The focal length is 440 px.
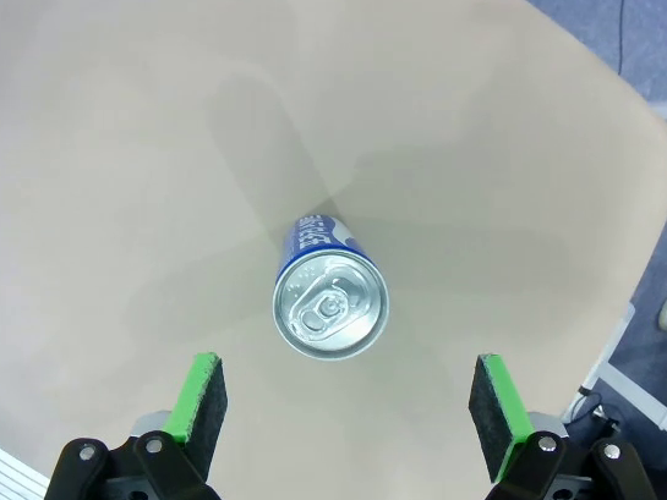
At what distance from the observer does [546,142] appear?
12.98 inches

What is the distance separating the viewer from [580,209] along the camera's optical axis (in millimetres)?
345

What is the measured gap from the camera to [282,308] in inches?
7.98

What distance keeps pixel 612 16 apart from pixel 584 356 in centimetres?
143.1

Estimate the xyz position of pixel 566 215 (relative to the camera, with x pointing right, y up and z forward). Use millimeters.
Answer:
(201, 30, 344)

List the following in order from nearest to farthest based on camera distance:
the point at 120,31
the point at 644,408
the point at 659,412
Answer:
the point at 120,31
the point at 659,412
the point at 644,408

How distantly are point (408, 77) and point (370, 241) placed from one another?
0.424ft

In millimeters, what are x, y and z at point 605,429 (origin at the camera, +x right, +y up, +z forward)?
(1063, -710, 1396)

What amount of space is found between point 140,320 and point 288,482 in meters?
0.200

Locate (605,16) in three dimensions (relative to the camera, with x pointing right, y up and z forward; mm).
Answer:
(935, 826, 1170)

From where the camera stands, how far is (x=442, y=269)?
34.3 centimetres

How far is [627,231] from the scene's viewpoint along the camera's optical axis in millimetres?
354

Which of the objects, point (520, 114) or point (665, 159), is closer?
point (520, 114)

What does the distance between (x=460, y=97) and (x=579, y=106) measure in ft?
0.377

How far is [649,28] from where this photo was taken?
118.3 cm

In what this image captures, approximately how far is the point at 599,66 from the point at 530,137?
0.348ft

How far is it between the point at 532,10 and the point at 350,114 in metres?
0.187

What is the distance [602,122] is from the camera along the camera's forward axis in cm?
33.1

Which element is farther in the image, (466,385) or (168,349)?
(466,385)

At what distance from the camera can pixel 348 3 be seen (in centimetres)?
29.9

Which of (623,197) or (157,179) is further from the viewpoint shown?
(623,197)

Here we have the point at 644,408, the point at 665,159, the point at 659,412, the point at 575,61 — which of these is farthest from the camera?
the point at 644,408

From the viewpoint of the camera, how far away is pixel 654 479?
1.331 meters
